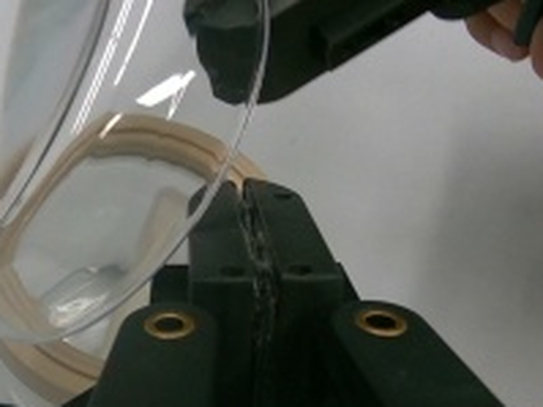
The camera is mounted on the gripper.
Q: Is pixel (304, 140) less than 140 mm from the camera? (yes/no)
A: no
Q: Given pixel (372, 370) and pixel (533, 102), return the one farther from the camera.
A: pixel (533, 102)
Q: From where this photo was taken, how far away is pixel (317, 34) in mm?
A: 105
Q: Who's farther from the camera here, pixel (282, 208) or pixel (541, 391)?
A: pixel (541, 391)
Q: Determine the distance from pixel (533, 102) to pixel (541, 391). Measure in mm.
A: 174
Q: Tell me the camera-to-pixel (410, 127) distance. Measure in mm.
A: 323
